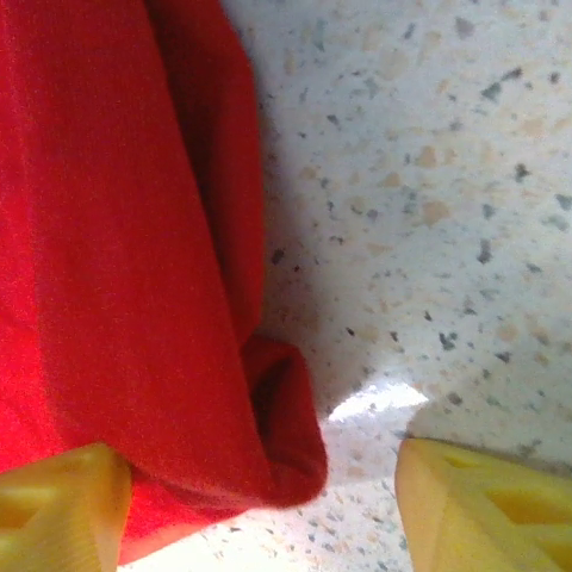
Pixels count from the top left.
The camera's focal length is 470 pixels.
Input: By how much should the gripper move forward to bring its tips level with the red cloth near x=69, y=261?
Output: About 1 cm.
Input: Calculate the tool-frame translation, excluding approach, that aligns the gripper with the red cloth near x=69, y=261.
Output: 4 cm to the left; 4 cm up.
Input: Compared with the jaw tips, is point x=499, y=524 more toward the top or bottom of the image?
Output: Bottom.
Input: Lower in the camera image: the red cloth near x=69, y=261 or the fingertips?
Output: The fingertips.
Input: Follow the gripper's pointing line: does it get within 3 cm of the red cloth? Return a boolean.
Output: False
